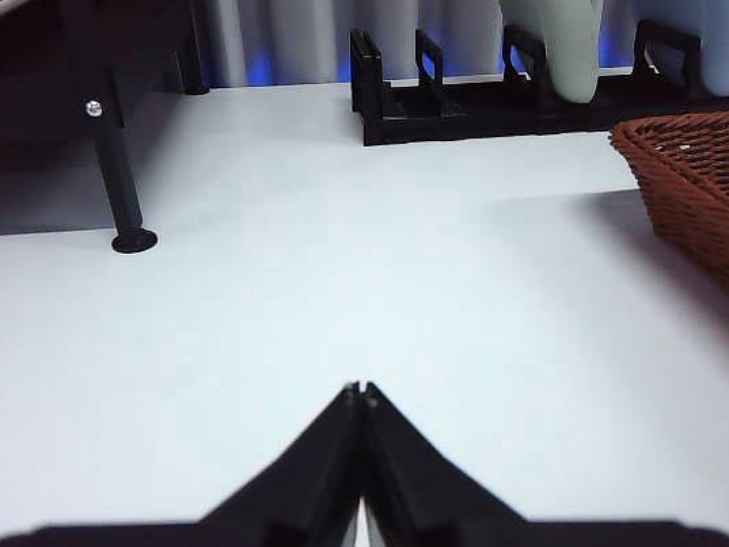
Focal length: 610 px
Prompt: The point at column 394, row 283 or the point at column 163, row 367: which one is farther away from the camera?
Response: the point at column 394, row 283

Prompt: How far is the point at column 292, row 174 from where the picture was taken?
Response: 20.3 inches

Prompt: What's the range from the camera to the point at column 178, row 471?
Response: 9.9 inches

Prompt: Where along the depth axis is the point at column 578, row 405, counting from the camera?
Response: 11.0 inches

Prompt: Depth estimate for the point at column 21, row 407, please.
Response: 11.2 inches

